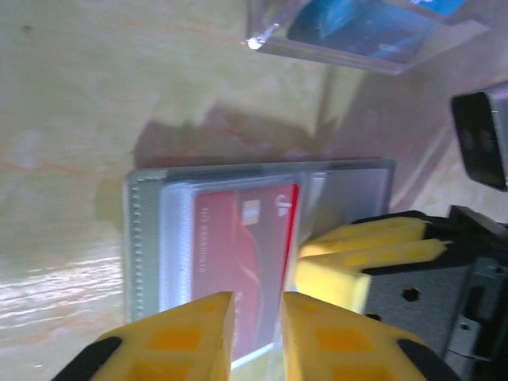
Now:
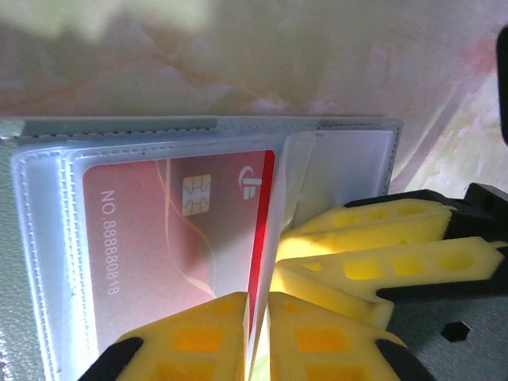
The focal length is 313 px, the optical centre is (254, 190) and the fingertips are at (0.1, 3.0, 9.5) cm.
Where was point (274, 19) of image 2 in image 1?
[297, 102]
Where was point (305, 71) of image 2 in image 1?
[319, 131]
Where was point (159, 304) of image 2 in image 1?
[226, 281]
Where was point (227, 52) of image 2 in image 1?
[268, 124]
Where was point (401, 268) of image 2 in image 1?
[380, 257]
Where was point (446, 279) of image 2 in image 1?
[406, 262]
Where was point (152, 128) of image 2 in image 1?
[226, 171]
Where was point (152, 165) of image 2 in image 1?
[228, 193]
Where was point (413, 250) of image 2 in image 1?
[392, 247]
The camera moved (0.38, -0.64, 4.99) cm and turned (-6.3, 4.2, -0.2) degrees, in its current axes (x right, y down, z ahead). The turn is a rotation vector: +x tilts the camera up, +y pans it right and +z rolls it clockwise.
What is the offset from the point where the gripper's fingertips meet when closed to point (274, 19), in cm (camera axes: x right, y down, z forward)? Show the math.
In image 1: (297, 102)
Lens distortion: small
Without the rotation = (297, 102) rotated by (6.3, -4.2, 0.2) degrees = (275, 64)
Disparity in y = 64 - 19 = 45 px
Pixels from centre = 64 - 190 = -126 px
Depth = (focal length × move down - pixels from centre × move ahead) / disparity = (313 × (-0.64) - (-126) × 4.99) / 45 = (-200.32 - (-628.74)) / 45 = 428.42 / 45 = 9.5 cm
Right of the camera = (x - centre x) × depth / focal length = (274 - 254) × 9.5 / 313 = 0.6 cm
Down from the camera = (y - centre y) × depth / focal length = (19 - 190) × 9.5 / 313 = -5.2 cm
Offset = (right, down, depth) - fingertips = (0.6, -5.2, 9.5) - (0.1, 3.0, 9.5) = (0.5, -8.2, 0.0) cm
Between the fingers? no
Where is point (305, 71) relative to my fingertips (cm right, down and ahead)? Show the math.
In image 1: (319, 131)
Lens distortion: small
Without the rotation = (319, 131) rotated by (6.3, -4.2, 0.2) degrees = (297, 96)
Disparity in y = 96 - 71 = 25 px
Pixels from centre = 96 - 190 = -94 px
Depth = (focal length × move down - pixels from centre × move ahead) / disparity = (313 × (-0.64) - (-94) × 4.99) / 25 = (-200.32 - (-469.06)) / 25 = 268.74 / 25 = 10.7 cm
Right of the camera = (x - centre x) × depth / focal length = (305 - 254) × 10.7 / 313 = 1.7 cm
Down from the camera = (y - centre y) × depth / focal length = (71 - 190) × 10.7 / 313 = -4.1 cm
Offset = (right, down, depth) - fingertips = (1.7, -4.1, 10.7) - (0.1, 3.0, 9.5) = (1.6, -7.1, 1.2) cm
Between the fingers? no
